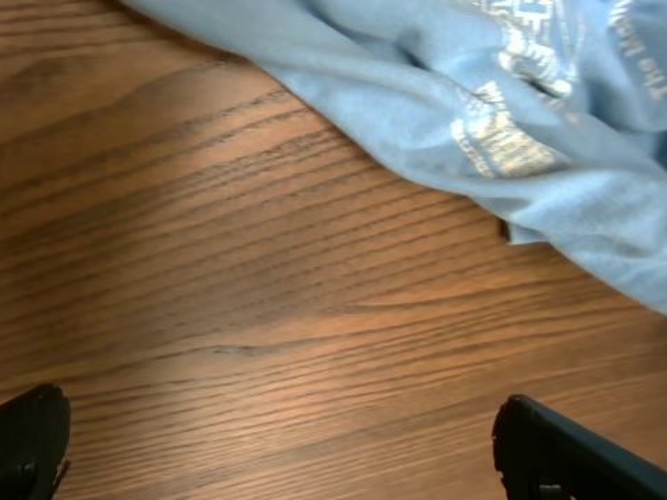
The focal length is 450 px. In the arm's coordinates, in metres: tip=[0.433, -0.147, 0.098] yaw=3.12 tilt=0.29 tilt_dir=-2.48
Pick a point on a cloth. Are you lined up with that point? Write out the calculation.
Cloth: pixel (538, 104)
Going straight down, the gripper lands at: (227, 263)
Error right in the picture ≈ 0.129 m
Error up in the picture ≈ 0.067 m
Picture right, in the arm's axes = (cos(yaw), sin(yaw)) = (cos(3.12), sin(3.12)) = (-1.000, 0.022)
Picture up, in the arm's axes = (-sin(yaw), cos(yaw)) = (-0.022, -1.000)
Move = error right · picture right + error up · picture up = 0.129 · (-1.000, 0.022) + 0.067 · (-0.022, -1.000) = (-0.130, -0.064) m
Target = tip + move = (0.433, -0.147) + (-0.130, -0.064) = (0.303, -0.211) m
Distance to move = √((-0.130)² + (-0.064)²) = 0.145 m
Lined up (within 0.02 m)? 0.145 ≥ 0.02, so no
